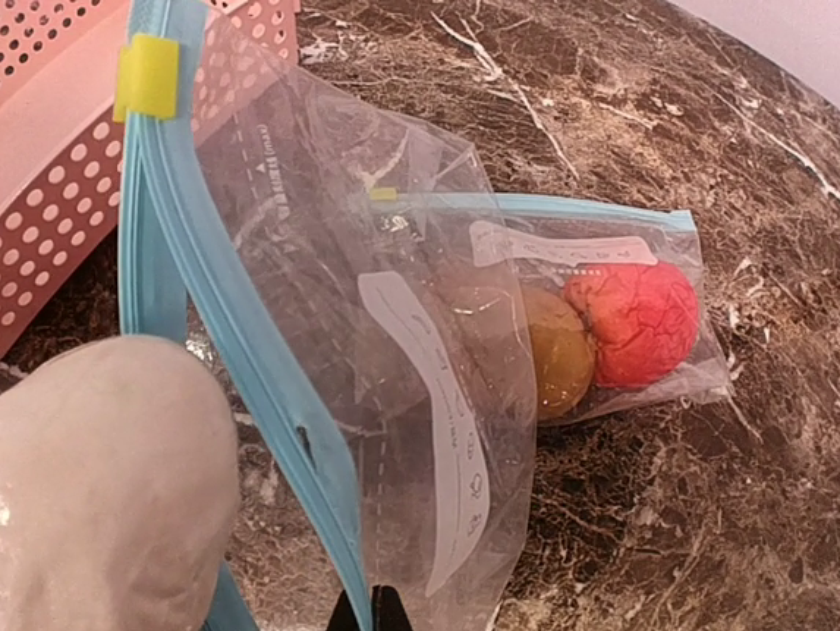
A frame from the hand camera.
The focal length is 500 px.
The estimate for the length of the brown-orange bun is 4.7 cm.
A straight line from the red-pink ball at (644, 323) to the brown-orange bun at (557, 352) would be 4.3 cm long.
